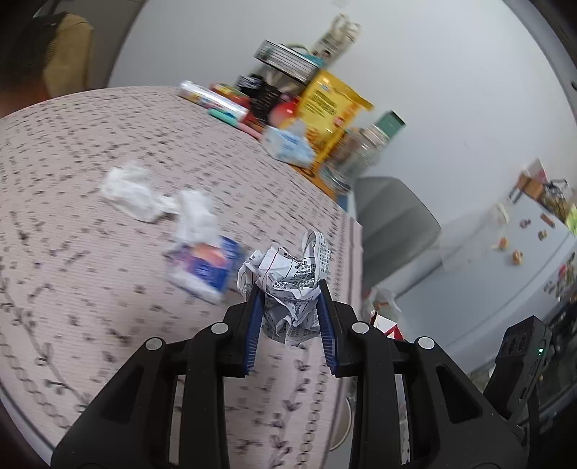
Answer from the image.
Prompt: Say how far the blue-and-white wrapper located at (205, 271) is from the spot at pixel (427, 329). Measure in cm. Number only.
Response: 113.2

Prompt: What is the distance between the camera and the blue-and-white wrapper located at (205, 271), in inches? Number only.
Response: 7.5

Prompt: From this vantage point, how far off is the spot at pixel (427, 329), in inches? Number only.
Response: 34.4

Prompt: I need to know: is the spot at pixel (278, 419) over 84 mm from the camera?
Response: Yes

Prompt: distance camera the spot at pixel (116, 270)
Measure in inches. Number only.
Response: 5.8

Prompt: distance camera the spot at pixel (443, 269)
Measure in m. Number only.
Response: 1.004

